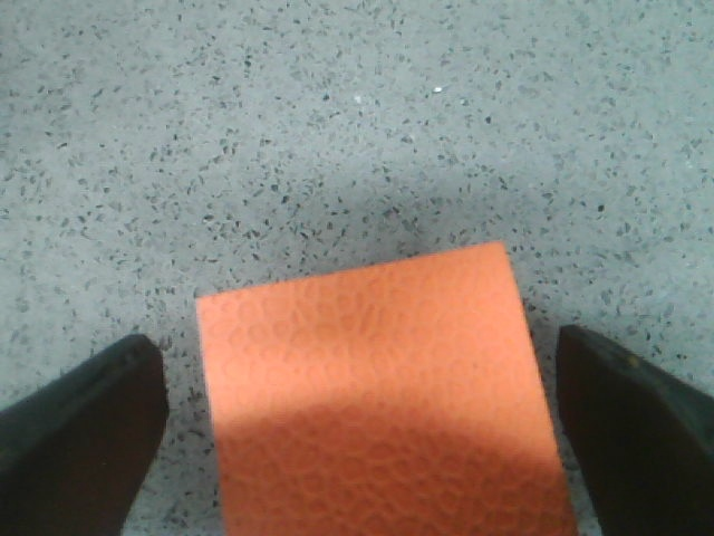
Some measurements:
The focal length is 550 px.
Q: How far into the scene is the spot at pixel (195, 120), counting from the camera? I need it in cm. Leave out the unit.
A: 17.9
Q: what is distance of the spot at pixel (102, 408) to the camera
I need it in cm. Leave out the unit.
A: 7.7
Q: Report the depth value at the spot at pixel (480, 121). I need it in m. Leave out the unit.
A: 0.183
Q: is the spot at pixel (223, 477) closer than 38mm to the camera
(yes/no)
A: no
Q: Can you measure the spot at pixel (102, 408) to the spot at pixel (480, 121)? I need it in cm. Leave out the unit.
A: 14.5
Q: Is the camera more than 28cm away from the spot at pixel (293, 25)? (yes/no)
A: no
